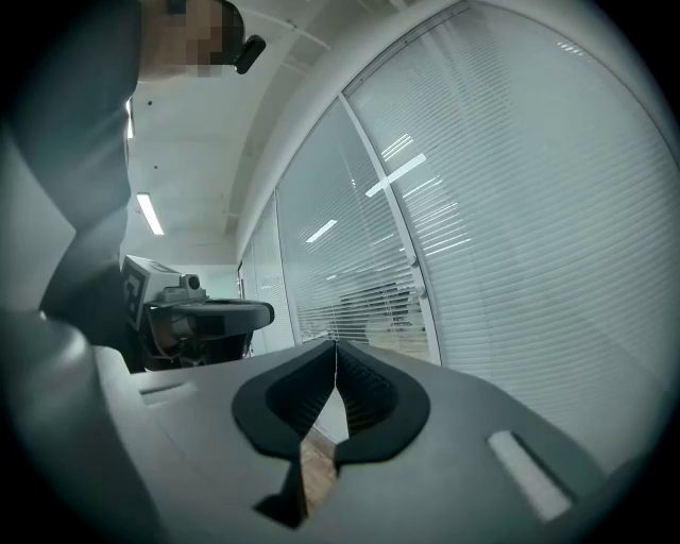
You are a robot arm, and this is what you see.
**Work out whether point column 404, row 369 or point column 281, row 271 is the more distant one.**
Point column 281, row 271 is further away.

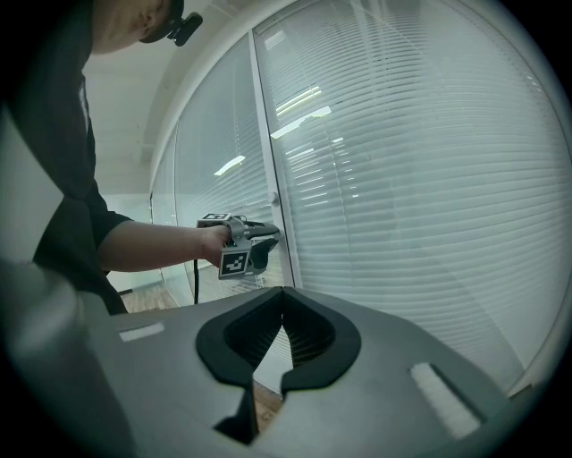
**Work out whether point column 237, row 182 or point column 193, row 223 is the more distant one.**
Point column 193, row 223 is further away.

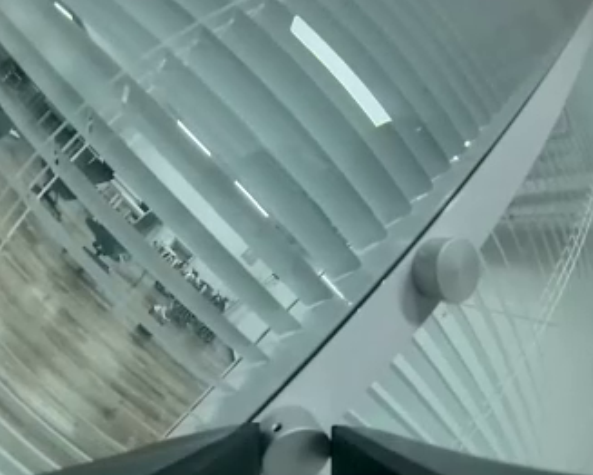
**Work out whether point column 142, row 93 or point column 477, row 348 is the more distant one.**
Point column 477, row 348 is further away.

